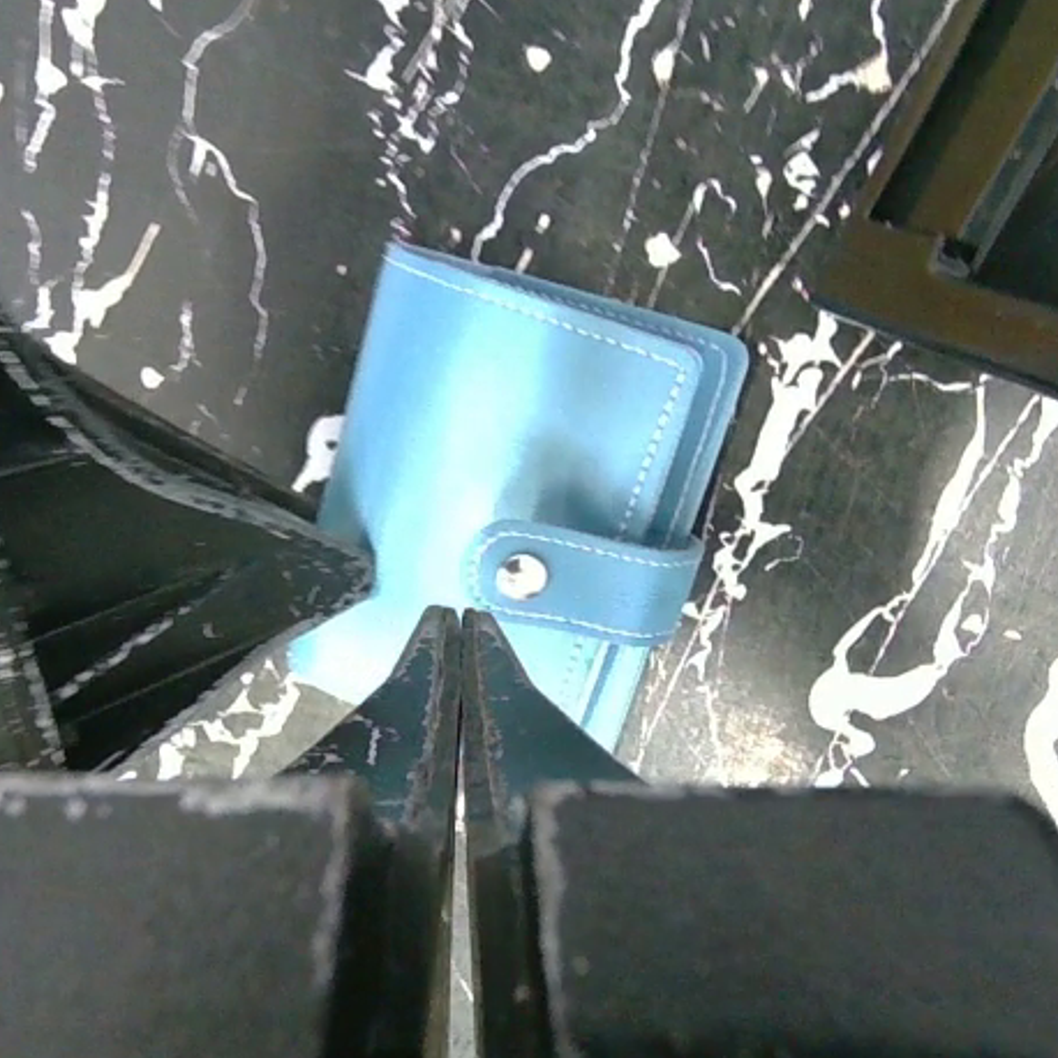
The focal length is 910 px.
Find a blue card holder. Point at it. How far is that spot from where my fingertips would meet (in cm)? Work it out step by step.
Where the fingertips would meet: pixel (462, 638), depth ≈ 14.9 cm
Blue card holder: pixel (539, 423), depth ≈ 18.1 cm
Forward = object depth - fingertip depth = 18.1 - 14.9 = 3.2 cm
Right of the fingertips ≈ 1.5 cm
Down from the fingertips ≈ -3.9 cm
Total distance = √(forward² + right² + down²) = √(3.2² + 1.5² + (-3.9)²) = 5.3 cm
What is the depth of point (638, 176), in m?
0.186
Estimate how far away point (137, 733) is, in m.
0.169
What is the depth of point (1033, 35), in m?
0.127
